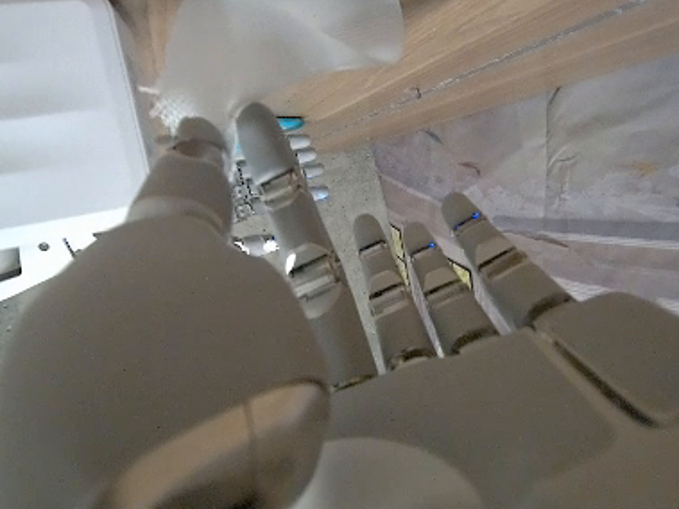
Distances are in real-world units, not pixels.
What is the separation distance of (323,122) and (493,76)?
22.3 cm

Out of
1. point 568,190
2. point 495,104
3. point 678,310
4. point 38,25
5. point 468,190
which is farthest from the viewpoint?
point 468,190

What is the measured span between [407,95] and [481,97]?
0.166m

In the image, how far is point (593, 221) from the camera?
0.547 metres

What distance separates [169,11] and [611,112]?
550 millimetres

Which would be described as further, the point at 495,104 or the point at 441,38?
the point at 495,104

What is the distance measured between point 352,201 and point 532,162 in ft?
1.782

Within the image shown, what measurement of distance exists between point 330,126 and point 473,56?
0.890 feet

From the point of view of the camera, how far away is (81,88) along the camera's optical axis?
0.140m

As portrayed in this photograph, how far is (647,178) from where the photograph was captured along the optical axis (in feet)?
1.576

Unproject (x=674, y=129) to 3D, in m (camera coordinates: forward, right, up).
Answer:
(0.450, 0.391, 0.133)

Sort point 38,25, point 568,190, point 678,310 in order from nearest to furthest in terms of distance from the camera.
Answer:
point 38,25 → point 678,310 → point 568,190

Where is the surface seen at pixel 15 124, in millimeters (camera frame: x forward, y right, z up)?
(138, -107, 39)

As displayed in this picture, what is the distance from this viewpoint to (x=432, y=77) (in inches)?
14.55

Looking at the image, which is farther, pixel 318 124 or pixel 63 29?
pixel 318 124

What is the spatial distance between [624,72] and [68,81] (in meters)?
0.589

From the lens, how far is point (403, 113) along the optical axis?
57.3 centimetres

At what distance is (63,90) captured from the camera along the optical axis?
0.456 feet

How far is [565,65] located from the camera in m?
0.408

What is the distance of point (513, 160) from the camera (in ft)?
2.133

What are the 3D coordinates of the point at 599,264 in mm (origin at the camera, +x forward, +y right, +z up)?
(549, 369, -13)

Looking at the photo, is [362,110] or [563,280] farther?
[563,280]

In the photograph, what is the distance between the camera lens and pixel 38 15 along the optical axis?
13.5 cm
